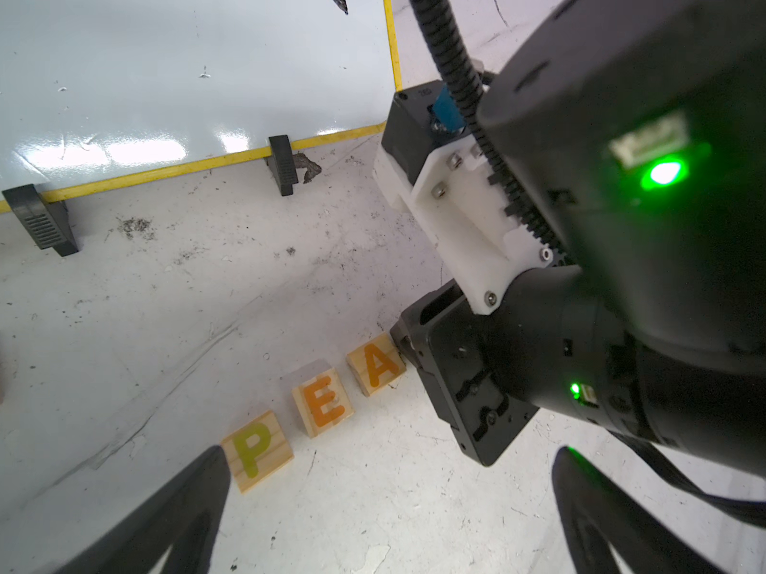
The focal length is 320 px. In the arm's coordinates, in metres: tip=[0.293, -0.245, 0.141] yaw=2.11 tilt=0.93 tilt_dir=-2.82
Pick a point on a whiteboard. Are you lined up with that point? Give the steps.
Whiteboard: at (88, 92)
Where the gripper would land if lowered vertically: (341, 454)
Offset right in the image: about -0.160 m
Offset up in the image: about 0.174 m
Image right, in the arm's axes = (cos(yaw), sin(yaw)) = (cos(2.11), sin(2.11)) = (-0.513, 0.858)
Image up, in the arm's axes = (-sin(yaw), cos(yaw)) = (-0.858, -0.513)
Move = offset right * image right + offset up * image up = -0.160 * (-0.513, 0.858) + 0.174 * (-0.858, -0.513) = (-0.067, -0.227) m
New position = tip + move = (0.293, -0.245) + (-0.067, -0.227) = (0.226, -0.472) m
Length of the move = sqrt((-0.067)^2 + (-0.227)^2) = 0.237 m
Lined up (within 0.02 m)? 0.237 >= 0.02, so no
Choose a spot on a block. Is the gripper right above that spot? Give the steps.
Block: at (257, 449)
Where the gripper would land if lowered vertically: (341, 454)
Offset right in the image: about -0.048 m
Offset up in the image: about 0.003 m
Image right, in the arm's axes = (cos(yaw), sin(yaw)) = (cos(2.11), sin(2.11)) = (-0.513, 0.858)
Image up, in the arm's axes = (-sin(yaw), cos(yaw)) = (-0.858, -0.513)
Move = offset right * image right + offset up * image up = -0.048 * (-0.513, 0.858) + 0.003 * (-0.858, -0.513) = (0.022, -0.043) m
New position = tip + move = (0.293, -0.245) + (0.022, -0.043) = (0.315, -0.288) m
Length of the move = sqrt(0.022^2 + (-0.043)^2) = 0.048 m
Lined up (within 0.02 m)? 0.048 >= 0.02, so no
